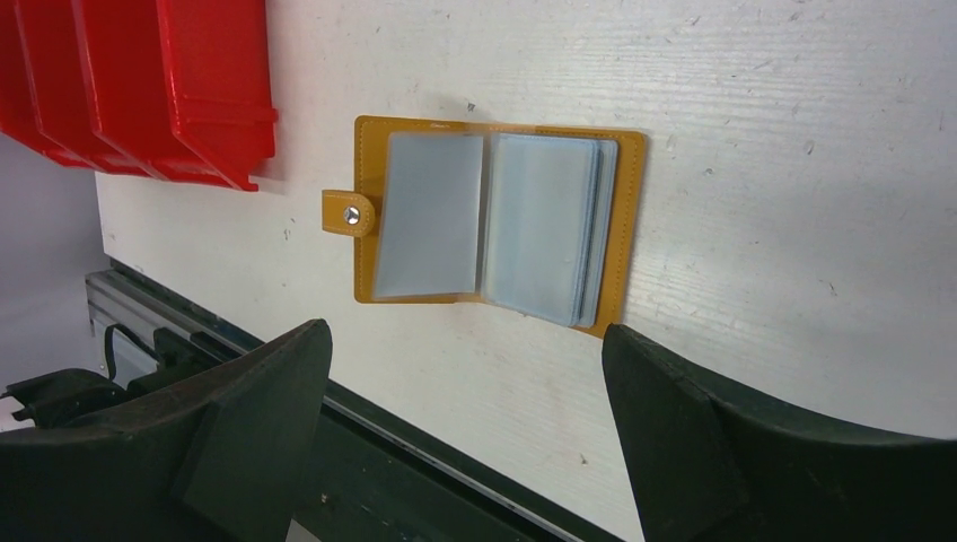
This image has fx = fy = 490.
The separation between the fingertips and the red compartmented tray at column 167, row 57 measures 0.284m.
